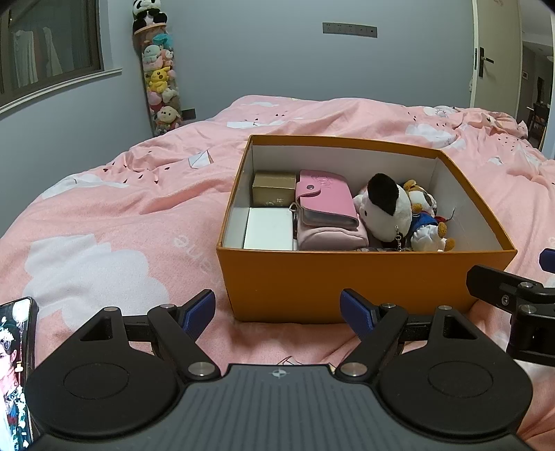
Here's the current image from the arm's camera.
<question>Determine the distance from the black-and-white plush at (385, 208) to the point at (386, 240). (Unit: centimeters) Number only.</question>
<answer>4.5</answer>
<question>i need the depth for the small dog plush at (425, 222)
(Unit: centimeters) Number only.</question>
<answer>30.6</answer>
<question>How far is the small dog plush at (425, 222) located from the gold box at (274, 189)? (Unit: centimeters) Number only.</question>
<answer>20.9</answer>
